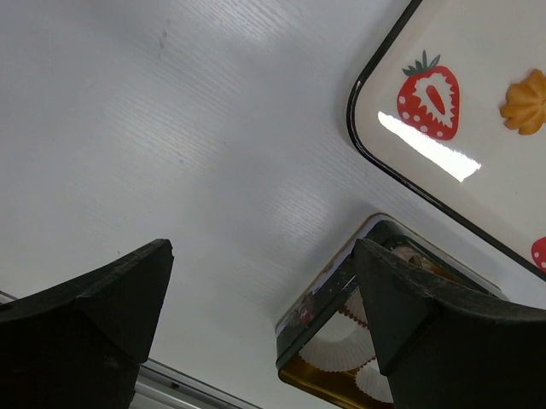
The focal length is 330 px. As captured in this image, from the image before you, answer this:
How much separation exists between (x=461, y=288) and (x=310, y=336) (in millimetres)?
213

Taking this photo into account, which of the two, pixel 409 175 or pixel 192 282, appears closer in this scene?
pixel 409 175

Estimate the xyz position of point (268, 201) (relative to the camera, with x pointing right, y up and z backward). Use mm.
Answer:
(-6, 7, -286)

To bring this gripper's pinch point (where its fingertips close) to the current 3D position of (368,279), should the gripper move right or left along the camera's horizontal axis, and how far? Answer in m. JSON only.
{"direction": "right", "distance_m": 0.042}

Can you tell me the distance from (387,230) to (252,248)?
12.0 cm

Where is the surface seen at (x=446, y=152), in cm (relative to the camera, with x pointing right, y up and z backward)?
(13.7, 4.6, -26.6)

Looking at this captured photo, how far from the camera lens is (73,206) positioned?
0.939ft

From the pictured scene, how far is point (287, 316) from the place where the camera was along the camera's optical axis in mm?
326

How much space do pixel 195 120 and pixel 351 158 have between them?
126 millimetres

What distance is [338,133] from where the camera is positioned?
26.2cm

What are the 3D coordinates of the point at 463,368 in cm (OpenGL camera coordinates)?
(3.7, -3.2, -6.6)

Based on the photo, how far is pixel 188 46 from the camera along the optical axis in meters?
0.235

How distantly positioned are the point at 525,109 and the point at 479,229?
0.100m

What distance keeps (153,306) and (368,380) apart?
0.962 ft

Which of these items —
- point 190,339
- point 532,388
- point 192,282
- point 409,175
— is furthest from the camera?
point 190,339

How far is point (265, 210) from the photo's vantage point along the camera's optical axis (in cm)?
29.0

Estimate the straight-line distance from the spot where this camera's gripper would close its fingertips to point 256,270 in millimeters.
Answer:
171

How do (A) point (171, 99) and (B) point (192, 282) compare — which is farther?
(B) point (192, 282)

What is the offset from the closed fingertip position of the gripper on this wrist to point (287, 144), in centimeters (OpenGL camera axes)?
(1.5, 6.8, -11.6)

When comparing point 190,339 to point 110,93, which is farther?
point 190,339

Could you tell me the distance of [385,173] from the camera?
27.6 cm

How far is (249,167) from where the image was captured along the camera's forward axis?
0.273 meters

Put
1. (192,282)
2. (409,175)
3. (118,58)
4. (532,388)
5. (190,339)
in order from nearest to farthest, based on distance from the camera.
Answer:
(532,388) → (118,58) → (409,175) → (192,282) → (190,339)

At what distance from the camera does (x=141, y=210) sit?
11.36 inches

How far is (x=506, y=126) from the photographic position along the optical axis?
0.258 m

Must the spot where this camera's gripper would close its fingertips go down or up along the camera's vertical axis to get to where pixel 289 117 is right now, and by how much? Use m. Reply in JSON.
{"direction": "up", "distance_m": 0.087}

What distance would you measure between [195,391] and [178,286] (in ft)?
0.505
